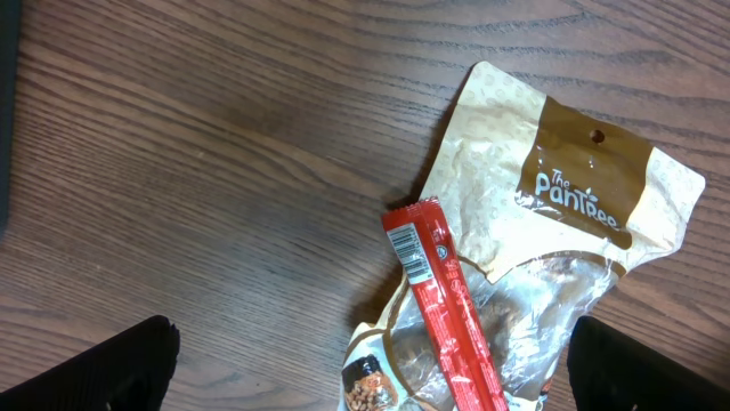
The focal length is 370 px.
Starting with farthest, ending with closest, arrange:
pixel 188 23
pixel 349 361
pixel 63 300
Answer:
1. pixel 63 300
2. pixel 349 361
3. pixel 188 23

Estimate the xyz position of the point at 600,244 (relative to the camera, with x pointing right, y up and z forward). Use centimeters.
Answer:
(12.4, -2.0, 19.6)

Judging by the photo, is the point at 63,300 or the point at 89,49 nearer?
the point at 89,49

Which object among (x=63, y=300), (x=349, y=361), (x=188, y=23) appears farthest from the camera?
(x=63, y=300)

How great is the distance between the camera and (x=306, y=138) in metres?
0.206

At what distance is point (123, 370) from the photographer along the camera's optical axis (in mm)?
74

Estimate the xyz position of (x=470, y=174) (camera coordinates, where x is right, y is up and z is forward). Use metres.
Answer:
(0.055, 0.017, 0.197)

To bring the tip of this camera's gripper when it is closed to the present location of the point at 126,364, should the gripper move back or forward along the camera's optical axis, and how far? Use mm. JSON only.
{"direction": "back", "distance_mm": 21}

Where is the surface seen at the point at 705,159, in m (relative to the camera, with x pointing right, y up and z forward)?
(0.193, 0.027, 0.209)

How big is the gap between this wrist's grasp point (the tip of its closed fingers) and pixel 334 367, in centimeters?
17.4

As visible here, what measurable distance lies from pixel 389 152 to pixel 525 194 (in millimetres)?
75

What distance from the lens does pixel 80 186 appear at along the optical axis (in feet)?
0.704

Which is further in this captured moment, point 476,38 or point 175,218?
point 175,218

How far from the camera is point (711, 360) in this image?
0.249 m

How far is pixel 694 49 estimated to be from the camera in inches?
7.59

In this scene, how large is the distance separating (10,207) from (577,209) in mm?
323

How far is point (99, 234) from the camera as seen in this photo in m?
0.224

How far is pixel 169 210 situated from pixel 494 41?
0.206m

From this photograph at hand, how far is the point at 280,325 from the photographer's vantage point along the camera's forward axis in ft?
0.793

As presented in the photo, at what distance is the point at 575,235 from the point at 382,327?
0.118m

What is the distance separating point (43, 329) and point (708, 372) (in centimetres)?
45.0

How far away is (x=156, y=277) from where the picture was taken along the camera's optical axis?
9.13 inches

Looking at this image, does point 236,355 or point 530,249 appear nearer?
point 530,249

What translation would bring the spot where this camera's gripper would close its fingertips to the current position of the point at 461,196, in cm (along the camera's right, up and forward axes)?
(5.2, 3.9, 10.3)

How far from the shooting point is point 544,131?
7.61 inches

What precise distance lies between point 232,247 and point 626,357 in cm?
20.3

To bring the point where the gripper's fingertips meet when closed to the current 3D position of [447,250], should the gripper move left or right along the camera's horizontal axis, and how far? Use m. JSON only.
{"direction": "right", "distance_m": 0.045}
